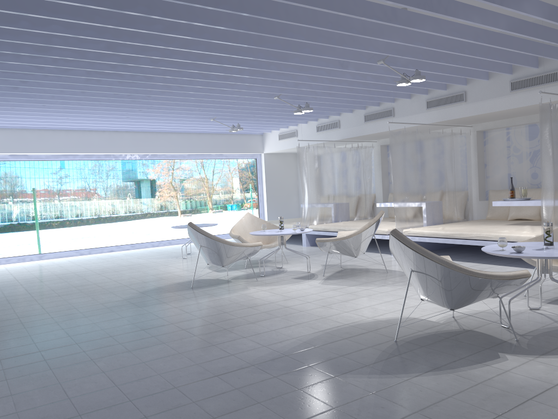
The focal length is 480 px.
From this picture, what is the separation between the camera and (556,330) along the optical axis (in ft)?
10.8

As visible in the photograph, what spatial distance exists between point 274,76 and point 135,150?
16.3 ft

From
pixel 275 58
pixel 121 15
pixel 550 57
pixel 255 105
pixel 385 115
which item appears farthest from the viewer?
pixel 385 115

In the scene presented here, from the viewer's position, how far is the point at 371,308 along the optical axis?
13.7ft

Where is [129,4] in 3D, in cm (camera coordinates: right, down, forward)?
(-112, -154, 363)

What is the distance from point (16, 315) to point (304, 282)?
2.97 m

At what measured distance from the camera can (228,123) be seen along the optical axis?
9631 mm

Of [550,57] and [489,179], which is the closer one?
[550,57]

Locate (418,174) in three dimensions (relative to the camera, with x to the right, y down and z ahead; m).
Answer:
(2.15, -0.53, 7.44)

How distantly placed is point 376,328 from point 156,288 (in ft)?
9.71

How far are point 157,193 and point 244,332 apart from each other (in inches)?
355

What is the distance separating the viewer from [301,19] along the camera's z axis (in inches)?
161

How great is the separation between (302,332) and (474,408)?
1527 mm

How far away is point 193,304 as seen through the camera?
186 inches

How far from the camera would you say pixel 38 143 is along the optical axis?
901cm

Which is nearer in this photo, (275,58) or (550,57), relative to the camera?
(275,58)

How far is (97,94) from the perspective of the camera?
6.54m

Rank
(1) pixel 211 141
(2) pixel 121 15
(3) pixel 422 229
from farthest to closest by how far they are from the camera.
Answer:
1. (1) pixel 211 141
2. (3) pixel 422 229
3. (2) pixel 121 15

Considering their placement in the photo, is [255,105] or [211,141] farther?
[211,141]

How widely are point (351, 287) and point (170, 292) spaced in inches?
78.2

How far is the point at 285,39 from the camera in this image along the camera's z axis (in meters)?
4.86

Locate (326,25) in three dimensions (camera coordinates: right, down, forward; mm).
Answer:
(420, -1619, 4253)

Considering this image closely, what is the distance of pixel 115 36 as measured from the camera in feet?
14.0
